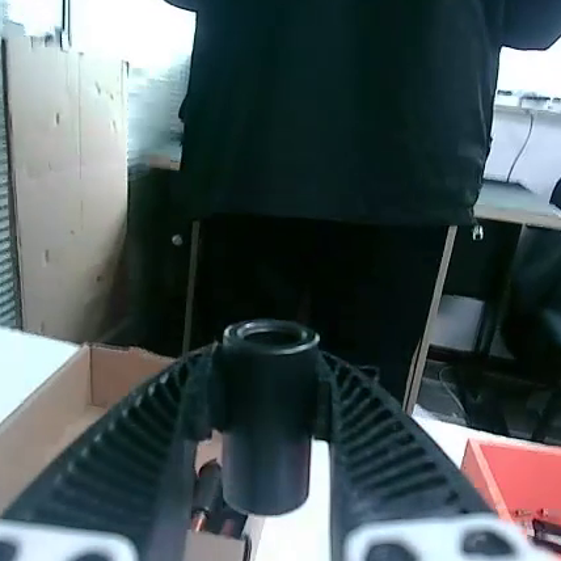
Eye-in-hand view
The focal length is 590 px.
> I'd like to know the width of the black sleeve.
The black sleeve: about 2.0 cm.
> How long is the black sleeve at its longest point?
4.3 cm, roughly.
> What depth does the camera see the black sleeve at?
Roughly 12.5 cm from the viewpoint.
